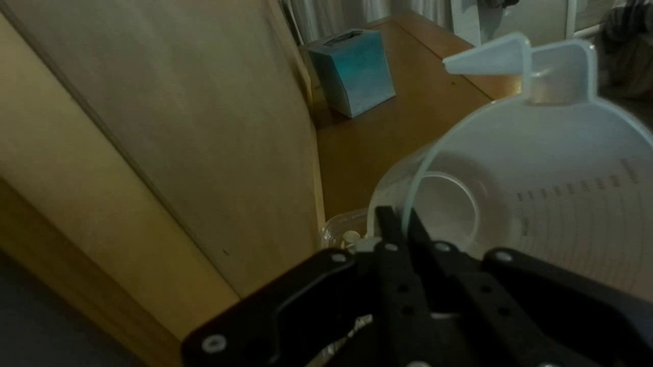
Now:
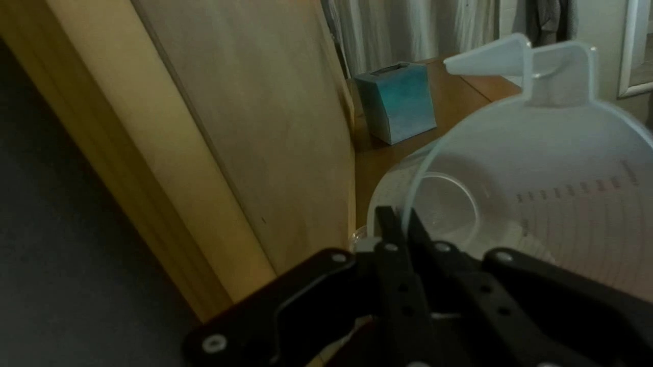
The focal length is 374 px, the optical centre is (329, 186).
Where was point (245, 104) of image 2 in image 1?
[189, 121]
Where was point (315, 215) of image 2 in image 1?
[281, 219]
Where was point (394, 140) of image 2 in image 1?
[354, 113]
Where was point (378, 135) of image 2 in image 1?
[337, 109]
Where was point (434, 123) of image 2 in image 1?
[394, 91]
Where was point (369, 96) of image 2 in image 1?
[324, 69]
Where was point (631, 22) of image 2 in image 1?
out of view
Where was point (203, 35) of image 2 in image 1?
[126, 53]
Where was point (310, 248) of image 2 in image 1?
[280, 258]
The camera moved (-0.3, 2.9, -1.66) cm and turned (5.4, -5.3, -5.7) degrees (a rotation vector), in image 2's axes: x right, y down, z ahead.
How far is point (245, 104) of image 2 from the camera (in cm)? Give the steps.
Same point in image 1: (189, 121)
Lens distortion: small
With the camera's turn undone = (189, 121) rotated by (-5.4, 5.3, 5.7) degrees = (234, 147)
Disparity in y = 147 - 104 = 43 px
Pixels from centre = 147 - 186 = -39 px
Depth = (focal length * move down - pixels from centre * move ahead) / disparity = (374 * 2.9 - (-39) * (-1.66)) / 43 = (1084.6 - 64.74) / 43 = 1019.86 / 43 = 23.7 cm
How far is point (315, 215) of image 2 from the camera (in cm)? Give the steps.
Same point in image 1: (281, 219)
Lens distortion: small
With the camera's turn undone = (281, 219) rotated by (-5.4, 5.3, 5.7) degrees = (311, 251)
Disparity in y = 251 - 215 = 36 px
Pixels from centre = 251 - 186 = 65 px
Depth = (focal length * move down - pixels from centre * move ahead) / disparity = (374 * 2.9 - 65 * (-1.66)) / 36 = (1084.6 - (-107.9)) / 36 = 1192.5 / 36 = 33.1 cm
